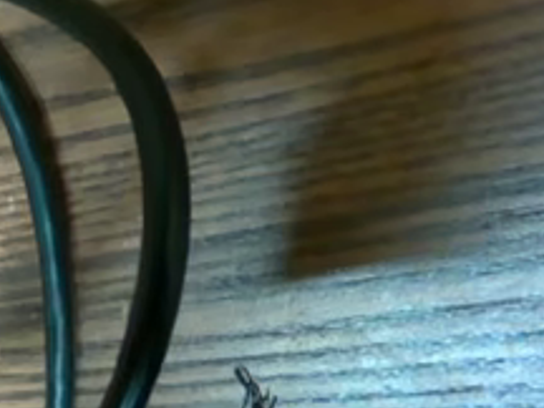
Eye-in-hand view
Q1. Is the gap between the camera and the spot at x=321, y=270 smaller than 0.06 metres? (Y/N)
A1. N

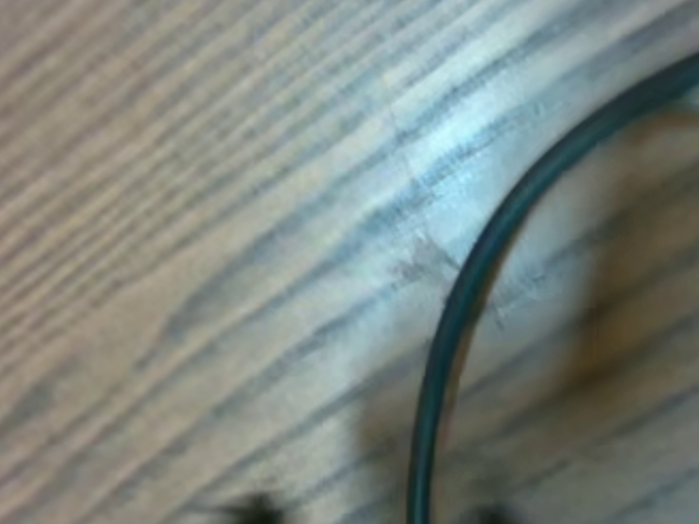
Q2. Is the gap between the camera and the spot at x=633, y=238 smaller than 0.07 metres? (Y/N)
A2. N

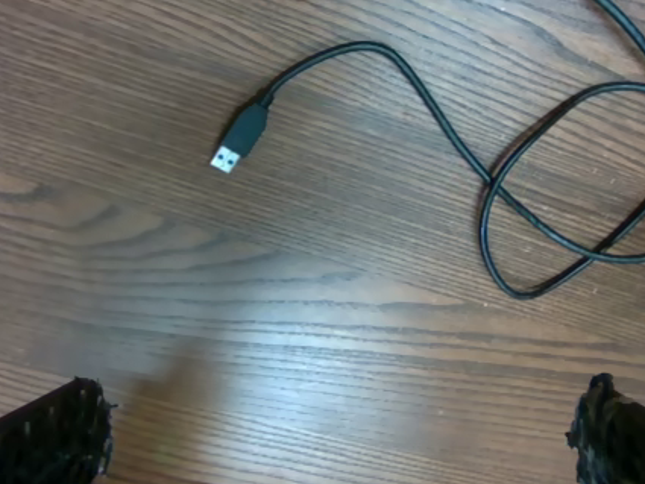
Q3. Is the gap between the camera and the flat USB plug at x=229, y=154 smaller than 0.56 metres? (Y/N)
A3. Y

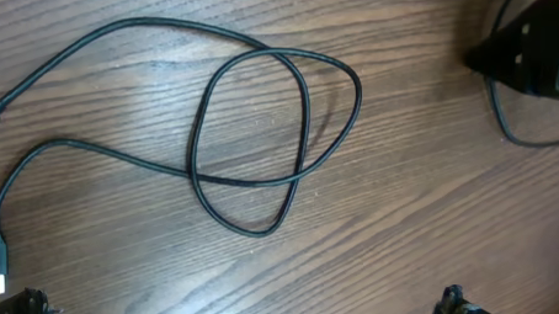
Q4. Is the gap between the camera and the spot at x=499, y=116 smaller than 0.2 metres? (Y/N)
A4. N

